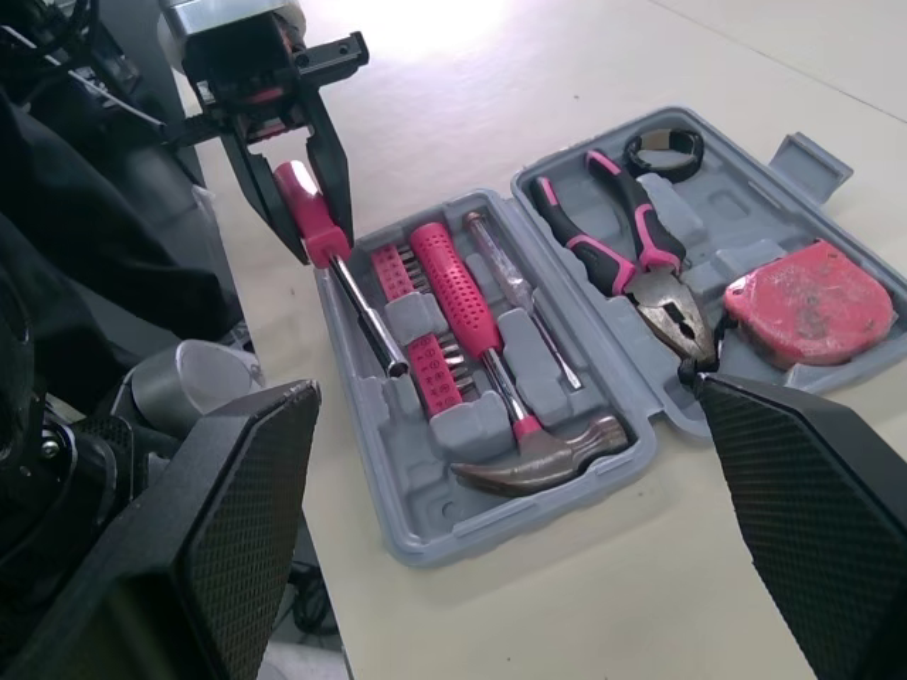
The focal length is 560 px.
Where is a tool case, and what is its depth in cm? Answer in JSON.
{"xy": [741, 213], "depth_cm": 29.5}
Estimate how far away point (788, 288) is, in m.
0.253
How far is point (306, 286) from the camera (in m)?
0.358
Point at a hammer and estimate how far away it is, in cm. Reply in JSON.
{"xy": [549, 461], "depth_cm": 23.8}
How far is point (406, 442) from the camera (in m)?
0.263
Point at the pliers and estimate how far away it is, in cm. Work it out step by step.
Location: (666, 303)
Opposite edges: (598, 289), (672, 237)
Apparent size = √((672 − 598)² + (289 − 237)²) = 90 px
Actual size ≈ 4.6 cm
Distance = focal length × actual size / apparent size = 560 × 4.6 / 90 = 28.6 cm
